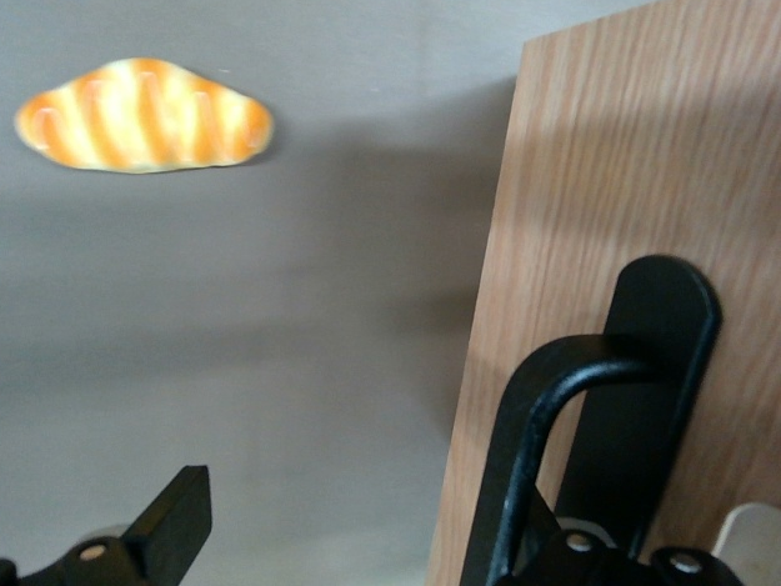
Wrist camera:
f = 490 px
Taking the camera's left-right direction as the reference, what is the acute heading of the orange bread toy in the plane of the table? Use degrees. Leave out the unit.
1

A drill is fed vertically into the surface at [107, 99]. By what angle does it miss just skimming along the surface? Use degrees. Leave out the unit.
77

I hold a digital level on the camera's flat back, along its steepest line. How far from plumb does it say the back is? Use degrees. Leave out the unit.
66

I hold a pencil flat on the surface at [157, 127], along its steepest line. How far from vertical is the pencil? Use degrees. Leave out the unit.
81

